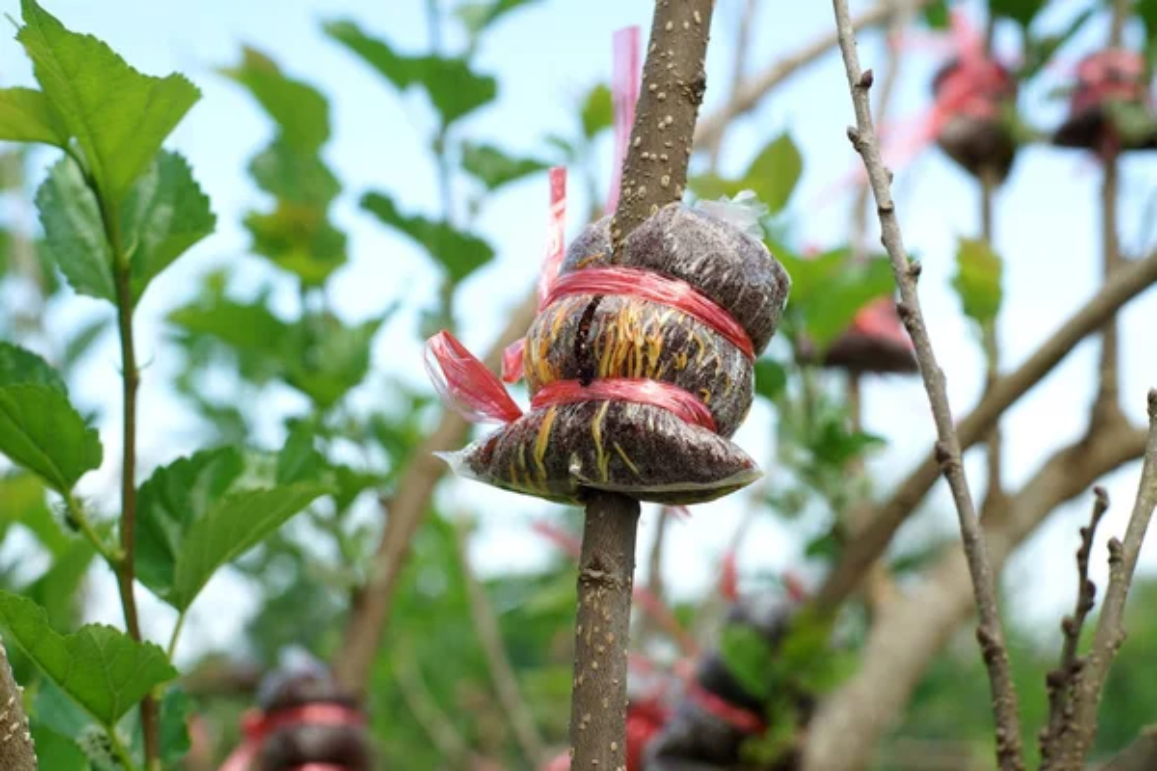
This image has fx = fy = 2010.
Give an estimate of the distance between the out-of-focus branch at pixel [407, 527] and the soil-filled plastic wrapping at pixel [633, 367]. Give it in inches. ~24.2 inches
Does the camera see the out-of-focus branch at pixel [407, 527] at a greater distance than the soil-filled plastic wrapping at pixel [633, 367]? yes
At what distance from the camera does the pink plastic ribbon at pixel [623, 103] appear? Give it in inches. ~25.4 inches
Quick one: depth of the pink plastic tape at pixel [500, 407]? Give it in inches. ~24.2 inches
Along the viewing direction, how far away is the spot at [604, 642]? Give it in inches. ~21.2 inches
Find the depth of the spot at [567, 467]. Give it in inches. ~21.7 inches
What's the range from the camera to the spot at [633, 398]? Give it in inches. ~21.8 inches
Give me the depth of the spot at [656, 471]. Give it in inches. ~21.5 inches
